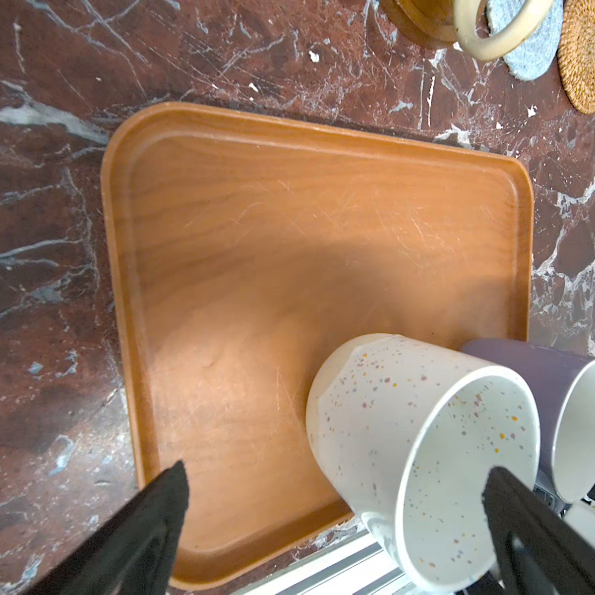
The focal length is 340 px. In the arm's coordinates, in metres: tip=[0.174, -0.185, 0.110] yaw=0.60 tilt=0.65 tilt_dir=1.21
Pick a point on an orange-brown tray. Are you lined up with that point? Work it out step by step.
Orange-brown tray: pixel (298, 232)
Where the gripper would land if it went straight down: (231, 380)
Error right in the image ≈ 0.040 m
Error up in the image ≈ 0.074 m
Image right, in the arm's axes = (cos(yaw), sin(yaw)) = (cos(0.60), sin(0.60)) = (0.825, 0.565)
Image up, in the arm's axes = (-sin(yaw), cos(yaw)) = (-0.565, 0.825)
Move = error right × image right + error up × image up = 0.040 × (0.825, 0.565) + 0.074 × (-0.565, 0.825) = (-0.009, 0.084) m
Goal = tip + move = (0.174, -0.185) + (-0.009, 0.084) = (0.165, -0.101) m
Length of the move = √((-0.009)² + 0.084²) = 0.084 m
Lined up (within 0.02 m)? 0.084 ≥ 0.02, so no
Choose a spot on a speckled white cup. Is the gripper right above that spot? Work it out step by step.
Speckled white cup: pixel (375, 411)
Where the gripper would land if it went straight down: (231, 380)
Error right in the image ≈ 0.046 m
Error up in the image ≈ -0.002 m
Image right, in the arm's axes = (cos(yaw), sin(yaw)) = (cos(0.60), sin(0.60)) = (0.825, 0.565)
Image up, in the arm's axes = (-sin(yaw), cos(yaw)) = (-0.565, 0.825)
Move = error right × image right + error up × image up = 0.046 × (0.825, 0.565) + (-0.002) × (-0.565, 0.825) = (0.039, 0.024) m
Goal = tip + move = (0.174, -0.185) + (0.039, 0.024) = (0.213, -0.161) m
Length of the move = √(0.039² + 0.024²) = 0.046 m
Lined up (within 0.02 m)? 0.046 ≥ 0.02, so no
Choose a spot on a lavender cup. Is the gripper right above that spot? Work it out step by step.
Lavender cup: pixel (545, 360)
Where the gripper would land if it went straight down: (231, 380)
Error right in the image ≈ 0.182 m
Error up in the image ≈ -0.001 m
Image right, in the arm's axes = (cos(yaw), sin(yaw)) = (cos(0.60), sin(0.60)) = (0.825, 0.565)
Image up, in the arm's axes = (-sin(yaw), cos(yaw)) = (-0.565, 0.825)
Move = error right × image right + error up × image up = 0.182 × (0.825, 0.565) + (-0.001) × (-0.565, 0.825) = (0.151, 0.102) m
Goal = tip + move = (0.174, -0.185) + (0.151, 0.102) = (0.325, -0.083) m
Length of the move = √(0.151² + 0.102²) = 0.182 m
Lined up (within 0.02 m)? 0.182 ≥ 0.02, so no
